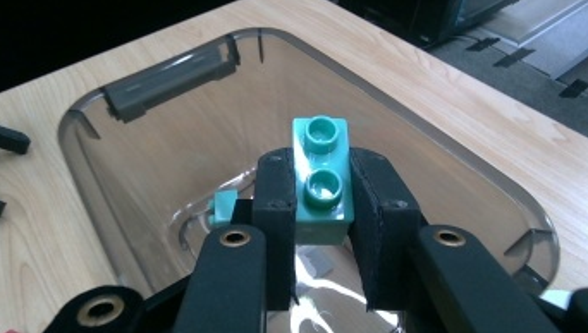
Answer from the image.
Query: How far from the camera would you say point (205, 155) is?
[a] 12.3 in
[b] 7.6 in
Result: [a] 12.3 in
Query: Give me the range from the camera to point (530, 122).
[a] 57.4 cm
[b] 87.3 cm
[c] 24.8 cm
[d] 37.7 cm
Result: [d] 37.7 cm
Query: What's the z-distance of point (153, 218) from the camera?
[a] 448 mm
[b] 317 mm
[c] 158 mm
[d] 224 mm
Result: [b] 317 mm
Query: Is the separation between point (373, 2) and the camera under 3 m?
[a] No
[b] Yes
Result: [b] Yes
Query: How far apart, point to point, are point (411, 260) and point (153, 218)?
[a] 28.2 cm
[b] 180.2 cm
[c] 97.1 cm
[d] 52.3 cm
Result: [a] 28.2 cm
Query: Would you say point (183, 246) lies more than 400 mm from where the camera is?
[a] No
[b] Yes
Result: [a] No
